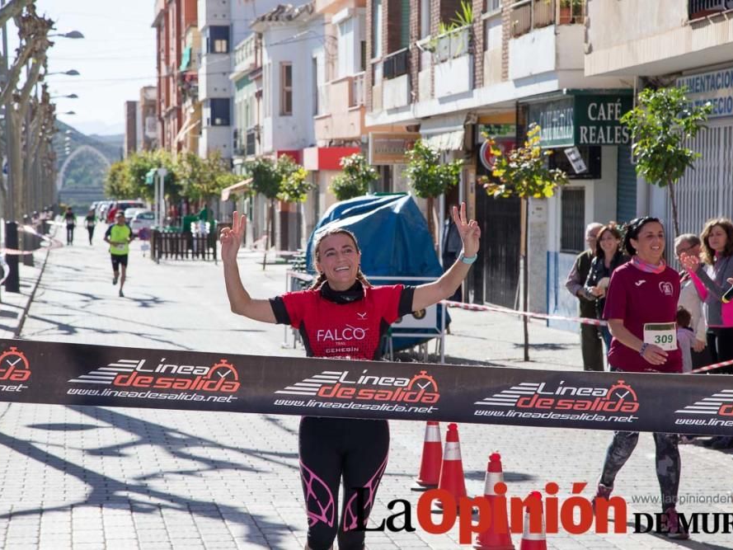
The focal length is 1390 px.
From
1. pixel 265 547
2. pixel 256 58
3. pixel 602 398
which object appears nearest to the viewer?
pixel 602 398

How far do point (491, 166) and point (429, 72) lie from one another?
13.6 feet

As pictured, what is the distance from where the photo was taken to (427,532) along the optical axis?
25.1ft

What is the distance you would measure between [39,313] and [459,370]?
19050 mm

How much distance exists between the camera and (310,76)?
168ft

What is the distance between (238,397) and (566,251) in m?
16.5

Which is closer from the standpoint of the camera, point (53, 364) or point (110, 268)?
point (53, 364)

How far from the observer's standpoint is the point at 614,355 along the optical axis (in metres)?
7.96

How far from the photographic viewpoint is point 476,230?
618 cm

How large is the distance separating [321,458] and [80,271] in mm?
34941

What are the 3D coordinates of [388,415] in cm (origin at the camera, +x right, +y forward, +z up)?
(10, 604, -61)

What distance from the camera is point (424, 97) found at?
28007 millimetres

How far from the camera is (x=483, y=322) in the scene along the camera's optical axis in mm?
23187

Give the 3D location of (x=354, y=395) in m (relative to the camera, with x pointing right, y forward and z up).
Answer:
(-0.05, 6.00, -0.52)

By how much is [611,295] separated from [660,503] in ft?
4.88

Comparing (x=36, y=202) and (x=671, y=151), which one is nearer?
(x=671, y=151)

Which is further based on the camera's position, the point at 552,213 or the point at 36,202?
the point at 36,202

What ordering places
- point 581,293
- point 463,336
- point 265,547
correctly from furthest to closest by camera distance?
point 463,336 > point 581,293 > point 265,547

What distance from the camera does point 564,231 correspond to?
22473 millimetres

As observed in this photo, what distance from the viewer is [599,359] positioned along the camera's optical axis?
14.4 m

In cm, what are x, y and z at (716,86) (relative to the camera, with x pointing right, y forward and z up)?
(413, 1637, 223)

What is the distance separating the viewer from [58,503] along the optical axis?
8.54m

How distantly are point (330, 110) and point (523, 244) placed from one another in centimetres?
2031
